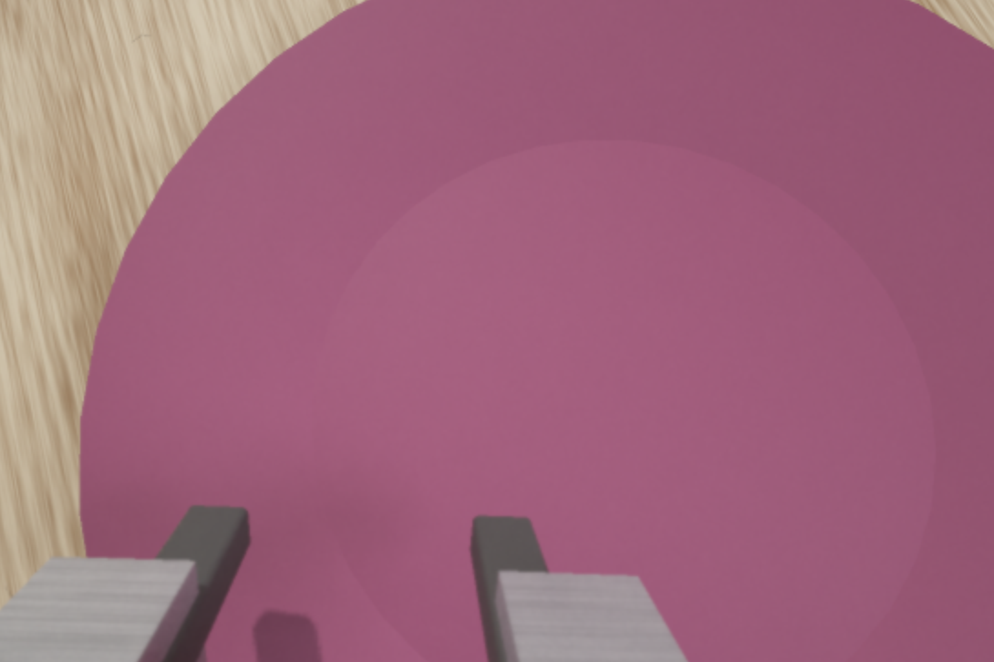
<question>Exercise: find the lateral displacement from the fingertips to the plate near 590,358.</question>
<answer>5.7 centimeters right</answer>
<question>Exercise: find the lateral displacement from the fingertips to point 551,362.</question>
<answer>4.7 centimeters right</answer>
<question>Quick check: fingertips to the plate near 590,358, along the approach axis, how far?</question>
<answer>roughly 4.0 centimeters</answer>
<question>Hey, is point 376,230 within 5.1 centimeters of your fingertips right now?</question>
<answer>no</answer>
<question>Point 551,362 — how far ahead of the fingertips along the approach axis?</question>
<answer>roughly 4.0 centimeters</answer>
